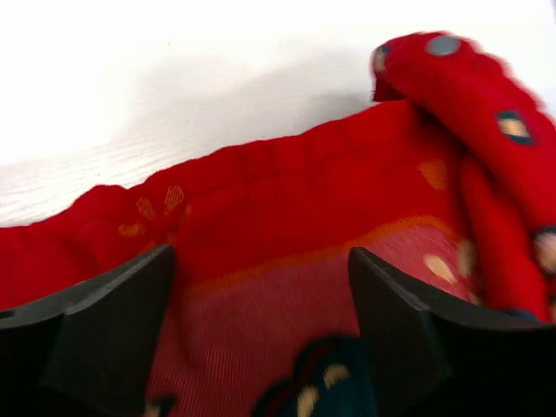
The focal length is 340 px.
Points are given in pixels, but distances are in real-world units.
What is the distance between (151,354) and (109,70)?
24.8 cm

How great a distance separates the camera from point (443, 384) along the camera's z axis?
69mm

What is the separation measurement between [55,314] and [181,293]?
0.250 ft

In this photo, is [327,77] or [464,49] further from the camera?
[327,77]

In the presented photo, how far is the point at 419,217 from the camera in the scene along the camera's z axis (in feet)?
0.556

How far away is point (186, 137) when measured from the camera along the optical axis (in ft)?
0.993

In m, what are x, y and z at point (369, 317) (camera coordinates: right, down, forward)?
(0.032, 0.039, 0.120)

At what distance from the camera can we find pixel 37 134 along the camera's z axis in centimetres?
26.1

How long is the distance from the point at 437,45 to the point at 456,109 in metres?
0.043

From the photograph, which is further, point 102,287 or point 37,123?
point 37,123

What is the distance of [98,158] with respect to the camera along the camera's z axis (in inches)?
10.87

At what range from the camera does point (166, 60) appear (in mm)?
298

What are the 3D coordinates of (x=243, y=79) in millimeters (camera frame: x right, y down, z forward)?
(-32, -122, 323)

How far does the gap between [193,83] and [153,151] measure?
0.235 feet

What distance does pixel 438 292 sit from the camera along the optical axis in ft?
0.307

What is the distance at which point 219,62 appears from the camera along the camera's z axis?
1.032ft

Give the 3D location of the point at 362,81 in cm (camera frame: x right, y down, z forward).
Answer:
(9.1, -13.6, 37.0)

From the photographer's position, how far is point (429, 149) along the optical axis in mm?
185

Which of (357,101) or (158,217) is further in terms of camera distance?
(357,101)

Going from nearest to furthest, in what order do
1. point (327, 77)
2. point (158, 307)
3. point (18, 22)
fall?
point (158, 307) → point (18, 22) → point (327, 77)

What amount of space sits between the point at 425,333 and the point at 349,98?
32.4 centimetres

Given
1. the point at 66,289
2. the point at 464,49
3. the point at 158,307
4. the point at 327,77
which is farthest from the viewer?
the point at 327,77

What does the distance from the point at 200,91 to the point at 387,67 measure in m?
0.174
